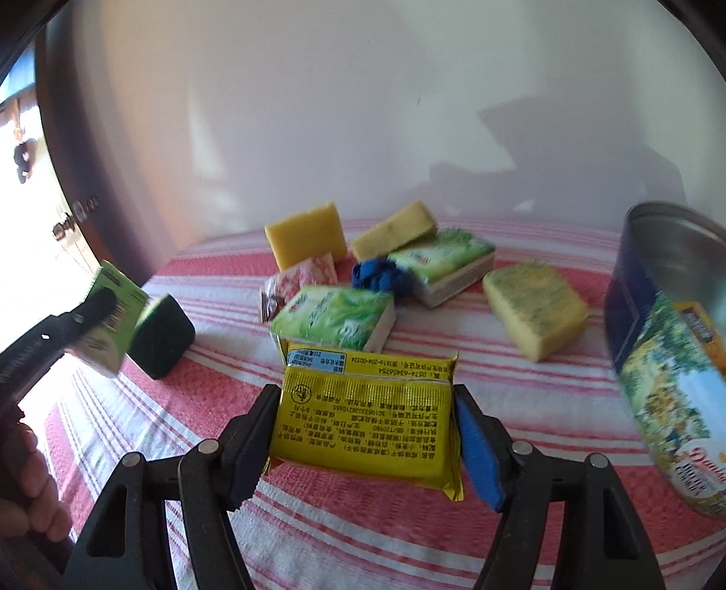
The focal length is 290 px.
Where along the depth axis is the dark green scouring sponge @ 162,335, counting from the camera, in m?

0.214 m.

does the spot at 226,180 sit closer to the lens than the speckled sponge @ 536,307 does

No.

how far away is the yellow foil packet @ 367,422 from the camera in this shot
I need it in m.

0.090 m.

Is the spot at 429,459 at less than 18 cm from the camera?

Yes.

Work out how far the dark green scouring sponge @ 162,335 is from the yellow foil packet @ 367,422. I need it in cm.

22.1 cm.

